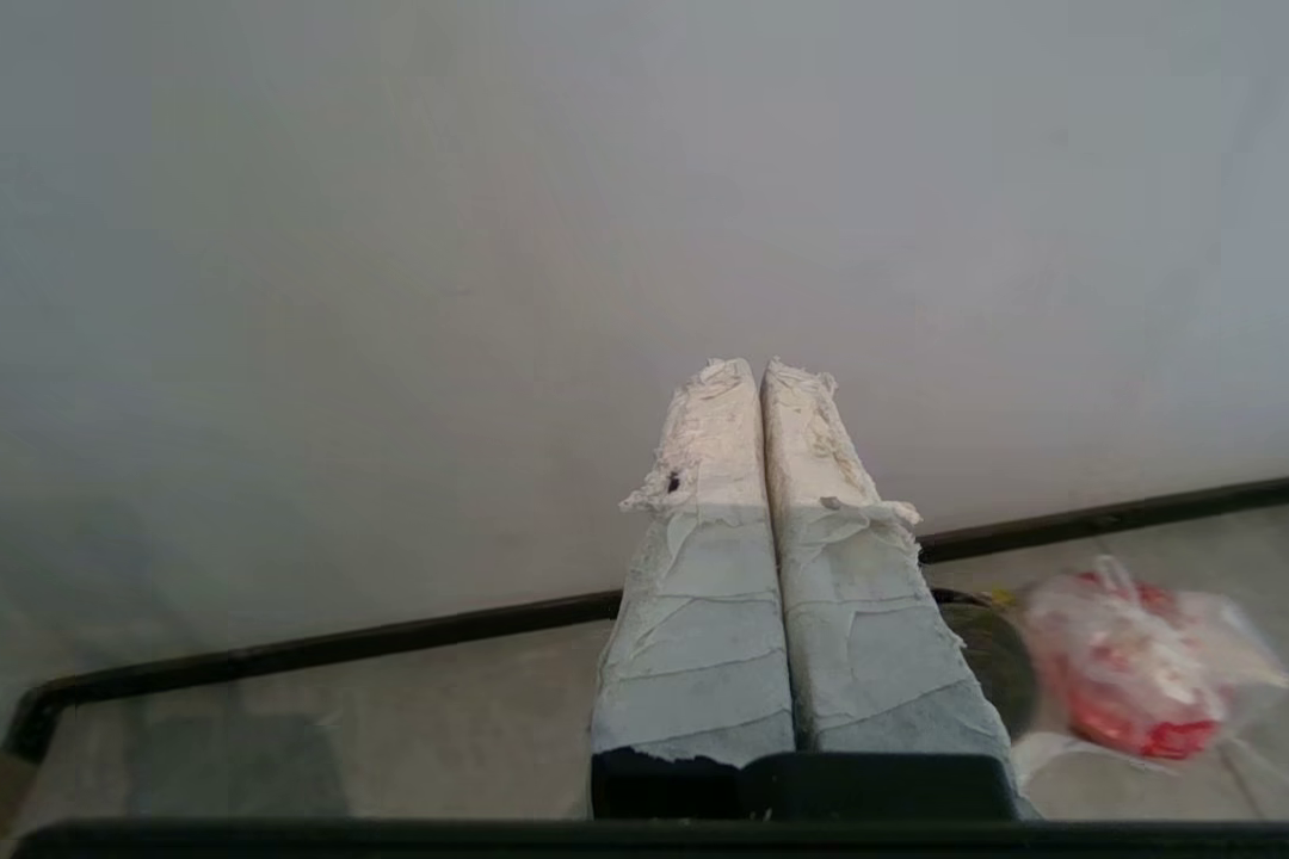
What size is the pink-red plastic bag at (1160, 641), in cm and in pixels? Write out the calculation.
Physical size ~ 18.9 cm
Endpoints: (1066, 703), (1226, 599)
Size in pixels = sqrt((1226 - 1066)**2 + (703 - 599)**2) = 191 px
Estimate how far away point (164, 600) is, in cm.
77.5
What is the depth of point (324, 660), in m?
0.878
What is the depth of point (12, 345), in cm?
53.4
